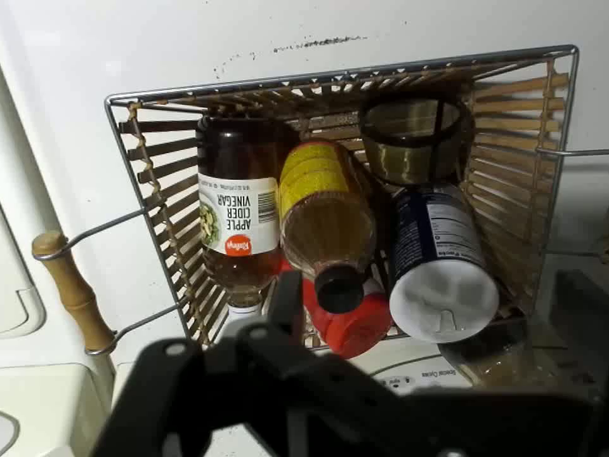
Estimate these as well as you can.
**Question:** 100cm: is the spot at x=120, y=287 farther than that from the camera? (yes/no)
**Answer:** No.

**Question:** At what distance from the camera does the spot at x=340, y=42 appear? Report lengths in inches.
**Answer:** 12.2in.

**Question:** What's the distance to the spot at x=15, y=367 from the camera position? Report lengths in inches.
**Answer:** 18.4in.

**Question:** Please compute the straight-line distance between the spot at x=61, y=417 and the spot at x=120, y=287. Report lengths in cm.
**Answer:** 12.7cm.

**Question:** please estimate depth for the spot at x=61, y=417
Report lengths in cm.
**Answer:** 42.8cm.

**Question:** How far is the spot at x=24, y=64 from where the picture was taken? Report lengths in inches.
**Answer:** 12.7in.

